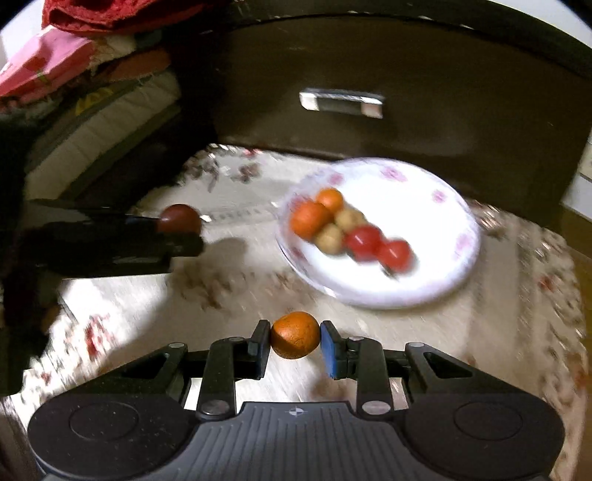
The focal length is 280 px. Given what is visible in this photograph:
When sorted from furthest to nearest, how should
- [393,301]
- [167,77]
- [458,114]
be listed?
[167,77] → [458,114] → [393,301]

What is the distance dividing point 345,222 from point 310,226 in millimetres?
31

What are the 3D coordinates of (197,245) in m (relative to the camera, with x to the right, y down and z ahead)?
(-0.085, -0.013, 0.219)

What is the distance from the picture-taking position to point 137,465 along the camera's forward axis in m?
0.033

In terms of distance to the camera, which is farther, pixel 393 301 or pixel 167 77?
pixel 167 77

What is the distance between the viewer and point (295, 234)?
245 mm

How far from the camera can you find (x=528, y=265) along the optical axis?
20.3 cm

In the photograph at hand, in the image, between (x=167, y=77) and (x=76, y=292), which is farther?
(x=167, y=77)

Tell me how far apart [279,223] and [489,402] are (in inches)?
8.34

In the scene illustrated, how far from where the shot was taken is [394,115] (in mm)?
244

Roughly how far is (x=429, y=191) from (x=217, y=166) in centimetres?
28.7

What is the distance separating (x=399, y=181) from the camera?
0.890 ft

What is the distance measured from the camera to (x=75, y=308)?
23.9 centimetres

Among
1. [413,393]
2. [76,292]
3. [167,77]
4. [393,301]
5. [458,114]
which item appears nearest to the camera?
[413,393]

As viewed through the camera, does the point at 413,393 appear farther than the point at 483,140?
No

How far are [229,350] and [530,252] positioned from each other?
29.6 centimetres

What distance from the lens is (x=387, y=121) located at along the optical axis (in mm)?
254

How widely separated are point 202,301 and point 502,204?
33.2 cm

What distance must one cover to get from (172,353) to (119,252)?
14.3 cm

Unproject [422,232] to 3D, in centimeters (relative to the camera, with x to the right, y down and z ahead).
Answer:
(11.7, -2.7, 23.9)

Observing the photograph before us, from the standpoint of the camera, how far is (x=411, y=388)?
0.235ft

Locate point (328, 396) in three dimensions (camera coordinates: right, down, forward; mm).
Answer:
(21, 93, 172)

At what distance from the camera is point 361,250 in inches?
8.55
